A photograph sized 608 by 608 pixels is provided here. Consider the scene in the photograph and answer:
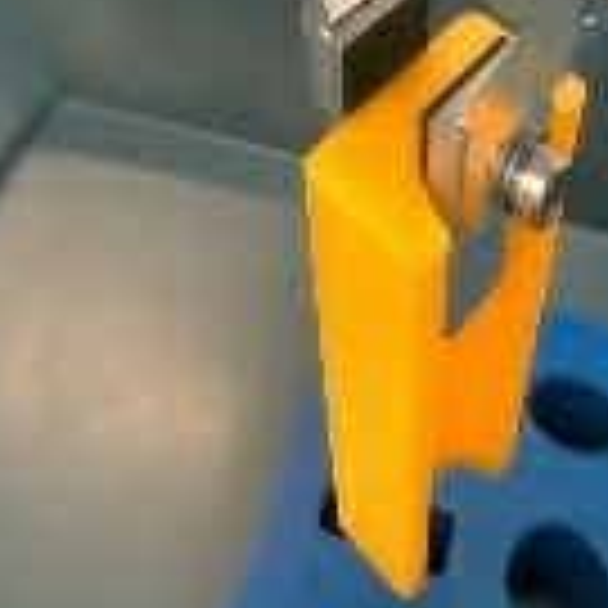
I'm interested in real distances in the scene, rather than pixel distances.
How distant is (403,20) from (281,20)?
32.4 centimetres

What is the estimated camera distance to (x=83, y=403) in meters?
0.394

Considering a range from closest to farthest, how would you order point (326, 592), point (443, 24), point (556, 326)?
1. point (326, 592)
2. point (556, 326)
3. point (443, 24)

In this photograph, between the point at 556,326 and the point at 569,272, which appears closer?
the point at 556,326

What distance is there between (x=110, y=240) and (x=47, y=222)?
0.143 feet

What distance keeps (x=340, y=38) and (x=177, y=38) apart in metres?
0.369

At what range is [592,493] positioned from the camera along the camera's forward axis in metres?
0.288

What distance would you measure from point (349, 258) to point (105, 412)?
28.8 cm

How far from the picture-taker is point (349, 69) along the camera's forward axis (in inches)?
5.14

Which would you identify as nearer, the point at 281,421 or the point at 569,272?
the point at 281,421

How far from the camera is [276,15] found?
444 millimetres

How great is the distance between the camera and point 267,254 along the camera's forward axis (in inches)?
17.45

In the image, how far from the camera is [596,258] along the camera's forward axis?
16.72 inches

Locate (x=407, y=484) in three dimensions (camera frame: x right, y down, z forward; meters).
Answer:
(0.023, 0.030, 0.154)

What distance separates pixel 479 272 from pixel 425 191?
0.019 meters

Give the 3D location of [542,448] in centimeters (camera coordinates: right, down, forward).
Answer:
(10.6, 4.8, 30.1)

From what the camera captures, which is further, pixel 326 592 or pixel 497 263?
pixel 326 592

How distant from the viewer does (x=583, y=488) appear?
0.290 metres

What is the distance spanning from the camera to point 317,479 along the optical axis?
30.2 centimetres

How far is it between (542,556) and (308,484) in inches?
4.19

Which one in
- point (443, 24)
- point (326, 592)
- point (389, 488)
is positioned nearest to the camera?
point (389, 488)

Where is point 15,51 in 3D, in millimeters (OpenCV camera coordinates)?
(-199, -130, 526)

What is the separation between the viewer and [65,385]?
400mm
